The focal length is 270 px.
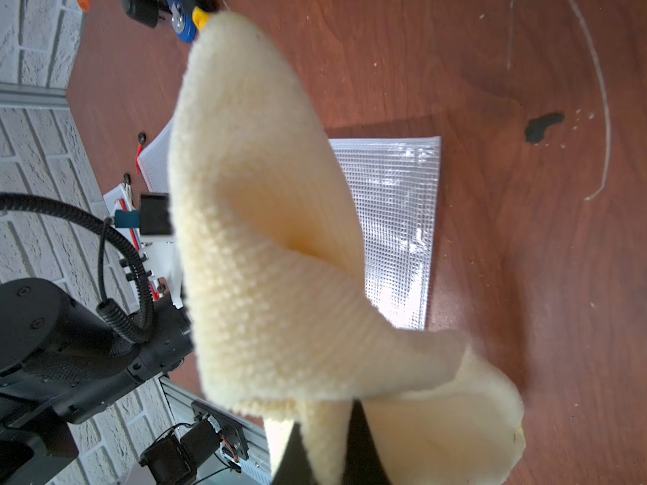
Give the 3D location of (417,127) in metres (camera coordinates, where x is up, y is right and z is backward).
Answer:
(0.074, 0.065, -0.183)

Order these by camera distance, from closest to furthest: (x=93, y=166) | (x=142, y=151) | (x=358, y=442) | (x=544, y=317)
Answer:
1. (x=358, y=442)
2. (x=544, y=317)
3. (x=142, y=151)
4. (x=93, y=166)

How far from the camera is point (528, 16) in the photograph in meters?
0.134

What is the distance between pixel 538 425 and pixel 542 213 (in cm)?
14.2

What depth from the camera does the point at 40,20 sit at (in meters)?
0.521

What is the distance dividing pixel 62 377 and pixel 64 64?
2.448 ft

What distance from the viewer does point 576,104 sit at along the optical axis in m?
0.131

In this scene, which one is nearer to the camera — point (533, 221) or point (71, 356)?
point (533, 221)

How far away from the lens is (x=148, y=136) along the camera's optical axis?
441 mm

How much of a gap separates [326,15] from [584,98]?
0.175 meters

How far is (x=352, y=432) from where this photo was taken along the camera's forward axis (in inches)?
2.59

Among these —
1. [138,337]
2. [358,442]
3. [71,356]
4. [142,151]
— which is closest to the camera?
[358,442]

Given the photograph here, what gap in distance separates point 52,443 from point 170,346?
90 mm

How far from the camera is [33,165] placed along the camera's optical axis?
698mm

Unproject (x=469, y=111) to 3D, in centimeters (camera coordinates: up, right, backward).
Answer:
(7.5, 9.0, -16.1)

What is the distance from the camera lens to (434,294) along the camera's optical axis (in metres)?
0.208

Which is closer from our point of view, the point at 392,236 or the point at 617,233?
the point at 617,233

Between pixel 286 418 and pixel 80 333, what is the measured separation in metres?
0.216

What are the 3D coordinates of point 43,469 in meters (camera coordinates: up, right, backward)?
(-0.153, -0.201, -0.208)

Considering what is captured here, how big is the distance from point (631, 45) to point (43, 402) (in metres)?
0.385

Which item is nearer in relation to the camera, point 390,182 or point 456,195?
point 456,195

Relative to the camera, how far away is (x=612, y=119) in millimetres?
125

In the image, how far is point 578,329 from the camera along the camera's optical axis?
15.5 cm
